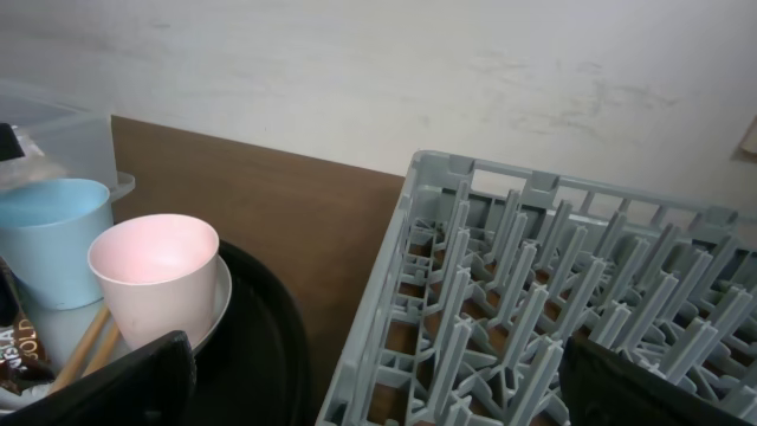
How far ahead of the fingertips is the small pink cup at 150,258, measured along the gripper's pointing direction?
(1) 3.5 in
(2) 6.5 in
2
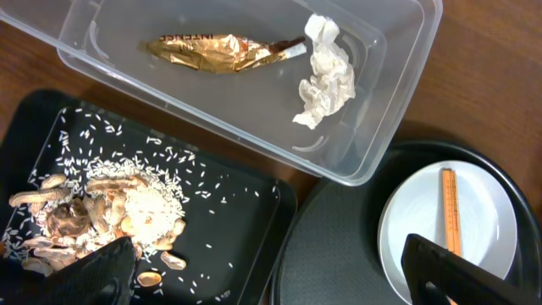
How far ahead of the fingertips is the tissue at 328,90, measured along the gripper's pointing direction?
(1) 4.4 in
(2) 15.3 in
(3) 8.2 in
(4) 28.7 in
3
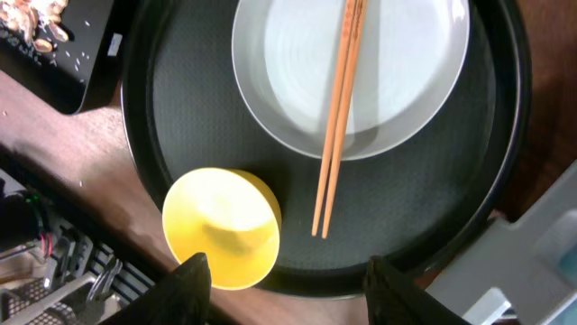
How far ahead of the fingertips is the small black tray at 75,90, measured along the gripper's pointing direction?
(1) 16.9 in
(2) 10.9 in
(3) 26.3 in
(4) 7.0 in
2
